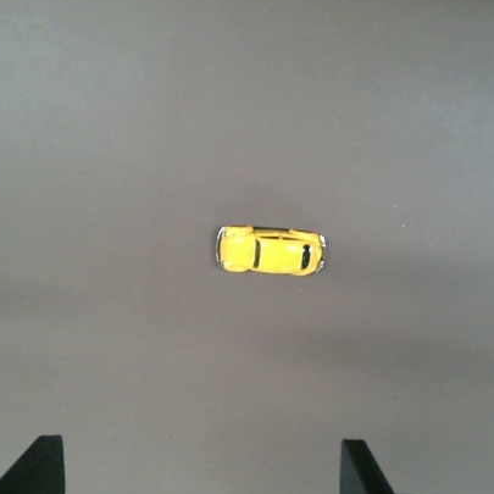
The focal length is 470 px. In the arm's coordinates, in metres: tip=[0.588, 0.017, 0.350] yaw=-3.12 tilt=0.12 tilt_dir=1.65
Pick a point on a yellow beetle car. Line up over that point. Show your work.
Yellow beetle car: pixel (267, 250)
Where the gripper would land: (220, 258)
Gap right in the picture ~ 0.047 m
Gap up in the picture ~ 0.011 m
Picture right, in the arm's axes = (cos(yaw), sin(yaw)) = (cos(-3.12), sin(-3.12)) = (-1.000, -0.022)
Picture up, in the arm's axes = (-sin(yaw), cos(yaw)) = (0.022, -1.000)
Move = gap right * picture right + gap up * picture up = 0.047 * (-1.000, -0.022) + 0.011 * (0.022, -1.000) = (-0.047, -0.012) m
New position = tip + move = (0.588, 0.017) + (-0.047, -0.012) = (0.541, 0.005) m
Length of the move = sqrt((-0.047)**2 + (-0.012)**2) = 0.049 m
Lined up before the move (within 0.02 m)? 0.049 >= 0.02, so no
